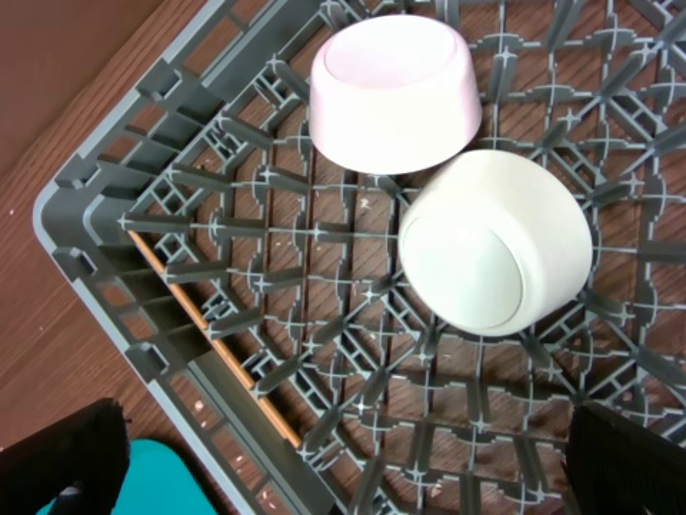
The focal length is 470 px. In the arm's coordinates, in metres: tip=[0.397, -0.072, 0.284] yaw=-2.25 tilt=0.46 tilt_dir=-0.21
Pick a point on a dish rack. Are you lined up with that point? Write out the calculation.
Dish rack: pixel (360, 409)
Spot straight below the gripper: (418, 301)
Offset right in the picture ~ -0.051 m
Offset up in the picture ~ -0.100 m
Picture right, in the arm's axes = (cos(yaw), sin(yaw)) = (cos(-2.25), sin(-2.25)) = (-0.628, -0.778)
Picture up, in the arm's axes = (-sin(yaw), cos(yaw)) = (0.778, -0.628)
Move = offset right * picture right + offset up * picture up = -0.051 * (-0.628, -0.778) + (-0.100) * (0.778, -0.628) = (-0.046, 0.102) m
Target = tip + move = (0.397, -0.072) + (-0.046, 0.102) = (0.351, 0.030) m
Length of the move = sqrt((-0.046)**2 + 0.102**2) = 0.112 m
Lined up (within 0.02 m)? 0.112 >= 0.02, so no
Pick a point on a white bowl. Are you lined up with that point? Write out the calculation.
White bowl: pixel (495, 236)
Spot straight below the gripper: (418, 301)
Offset right in the picture ~ 0.044 m
Offset up in the picture ~ 0.042 m
Picture right, in the arm's axes = (cos(yaw), sin(yaw)) = (cos(-2.25), sin(-2.25)) = (-0.628, -0.778)
Picture up, in the arm's axes = (-sin(yaw), cos(yaw)) = (0.778, -0.628)
Move = offset right * picture right + offset up * picture up = 0.044 * (-0.628, -0.778) + 0.042 * (0.778, -0.628) = (0.005, -0.061) m
Target = tip + move = (0.397, -0.072) + (0.005, -0.061) = (0.402, -0.133) m
Length of the move = sqrt(0.005**2 + (-0.061)**2) = 0.061 m
Lined up (within 0.02 m)? 0.061 >= 0.02, so no
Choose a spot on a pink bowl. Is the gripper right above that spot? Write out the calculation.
Pink bowl: pixel (396, 97)
Spot straight below the gripper: (418, 301)
Offset right in the picture ~ -0.011 m
Offset up in the picture ~ 0.121 m
Picture right, in the arm's axes = (cos(yaw), sin(yaw)) = (cos(-2.25), sin(-2.25)) = (-0.628, -0.778)
Picture up, in the arm's axes = (-sin(yaw), cos(yaw)) = (0.778, -0.628)
Move = offset right * picture right + offset up * picture up = -0.011 * (-0.628, -0.778) + 0.121 * (0.778, -0.628) = (0.101, -0.067) m
Target = tip + move = (0.397, -0.072) + (0.101, -0.067) = (0.498, -0.139) m
Length of the move = sqrt(0.101**2 + (-0.067)**2) = 0.121 m
Lined up (within 0.02 m)? 0.121 >= 0.02, so no
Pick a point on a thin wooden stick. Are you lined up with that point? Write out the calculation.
Thin wooden stick: pixel (272, 414)
Spot straight below the gripper: (418, 301)
Offset right in the picture ~ -0.124 m
Offset up in the picture ~ -0.105 m
Picture right, in the arm's axes = (cos(yaw), sin(yaw)) = (cos(-2.25), sin(-2.25)) = (-0.628, -0.778)
Picture up, in the arm's axes = (-sin(yaw), cos(yaw)) = (0.778, -0.628)
Move = offset right * picture right + offset up * picture up = -0.124 * (-0.628, -0.778) + (-0.105) * (0.778, -0.628) = (-0.004, 0.162) m
Target = tip + move = (0.397, -0.072) + (-0.004, 0.162) = (0.393, 0.090) m
Length of the move = sqrt((-0.004)**2 + 0.162**2) = 0.162 m
Lined up (within 0.02 m)? 0.162 >= 0.02, so no
